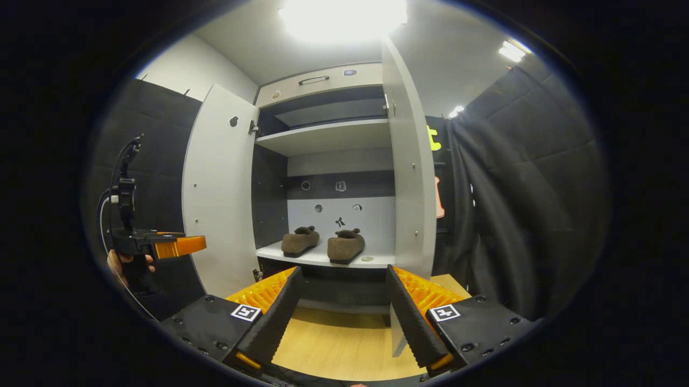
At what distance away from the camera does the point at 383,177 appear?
75.4cm

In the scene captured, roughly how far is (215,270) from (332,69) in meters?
0.872

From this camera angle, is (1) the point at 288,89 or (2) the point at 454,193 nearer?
(1) the point at 288,89

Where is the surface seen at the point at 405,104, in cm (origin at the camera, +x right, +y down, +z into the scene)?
(8.9, -15.8, 21.0)

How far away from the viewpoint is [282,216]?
2.549ft

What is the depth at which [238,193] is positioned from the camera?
18.88 inches

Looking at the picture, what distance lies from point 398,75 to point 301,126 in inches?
27.27

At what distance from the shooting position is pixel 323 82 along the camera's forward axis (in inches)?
19.63

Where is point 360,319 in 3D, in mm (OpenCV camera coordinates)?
(57, 524, 502)

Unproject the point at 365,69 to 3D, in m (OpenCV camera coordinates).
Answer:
(0.076, -0.544, 0.465)

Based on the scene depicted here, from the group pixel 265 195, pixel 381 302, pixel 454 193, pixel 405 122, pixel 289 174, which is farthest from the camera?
pixel 454 193

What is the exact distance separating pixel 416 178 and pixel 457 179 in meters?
1.132

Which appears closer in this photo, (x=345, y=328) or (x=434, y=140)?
(x=345, y=328)

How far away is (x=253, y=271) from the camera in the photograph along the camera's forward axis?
48.2 centimetres

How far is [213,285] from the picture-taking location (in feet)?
0.976

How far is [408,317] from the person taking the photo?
0.074m

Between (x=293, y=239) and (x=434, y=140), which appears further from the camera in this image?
(x=434, y=140)

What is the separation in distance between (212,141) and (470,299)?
592 millimetres

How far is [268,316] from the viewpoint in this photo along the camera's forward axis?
2.57 inches

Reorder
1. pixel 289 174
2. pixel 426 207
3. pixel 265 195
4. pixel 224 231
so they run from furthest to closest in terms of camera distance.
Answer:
pixel 289 174, pixel 265 195, pixel 224 231, pixel 426 207

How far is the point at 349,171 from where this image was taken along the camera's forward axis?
784 mm

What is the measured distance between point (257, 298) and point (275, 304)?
0.054 ft

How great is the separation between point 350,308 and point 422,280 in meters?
0.486
